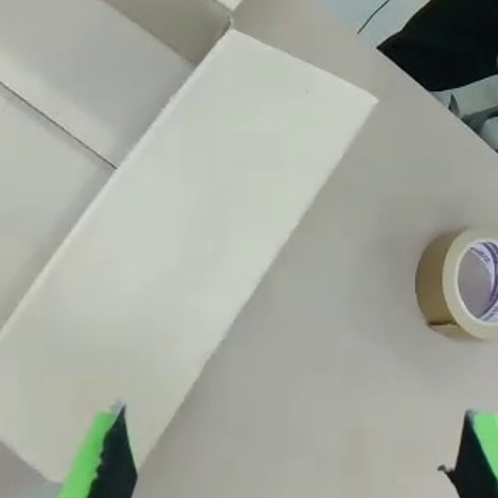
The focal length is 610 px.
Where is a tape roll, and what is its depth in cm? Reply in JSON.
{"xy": [451, 280], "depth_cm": 53.3}
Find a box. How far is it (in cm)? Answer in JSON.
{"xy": [17, 175], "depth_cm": 48.2}
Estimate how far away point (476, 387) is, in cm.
58.3
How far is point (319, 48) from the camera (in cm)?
57.5
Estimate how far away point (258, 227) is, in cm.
40.0
